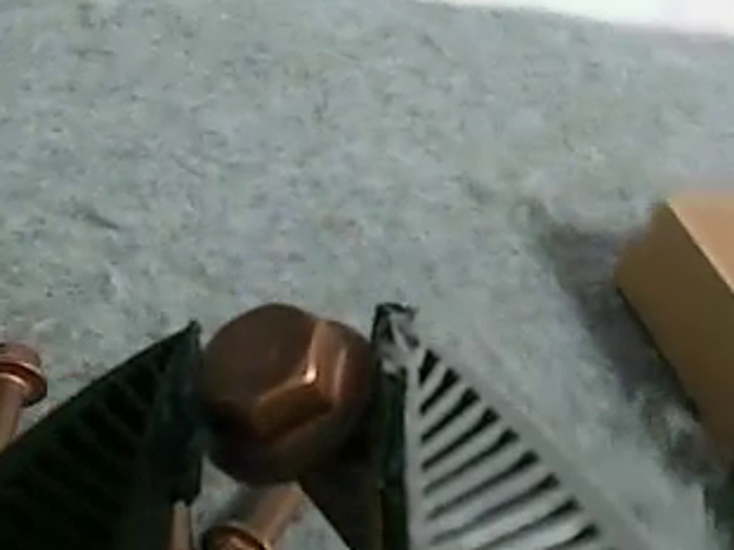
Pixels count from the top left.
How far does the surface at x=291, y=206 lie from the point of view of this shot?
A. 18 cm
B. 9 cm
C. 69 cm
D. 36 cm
D.

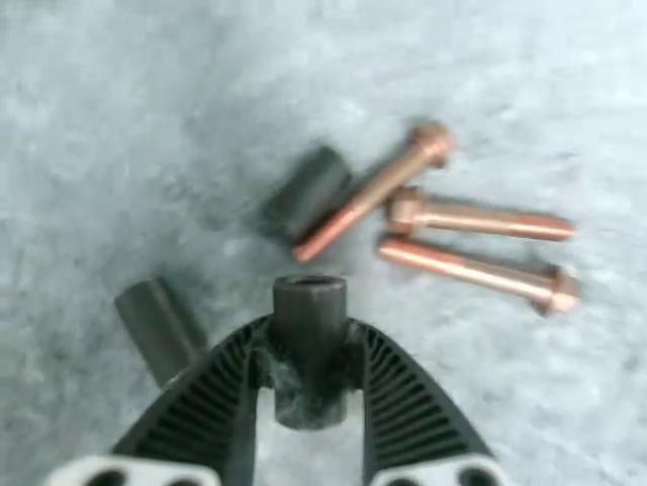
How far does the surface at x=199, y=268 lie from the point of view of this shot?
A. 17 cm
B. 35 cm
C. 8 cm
A.

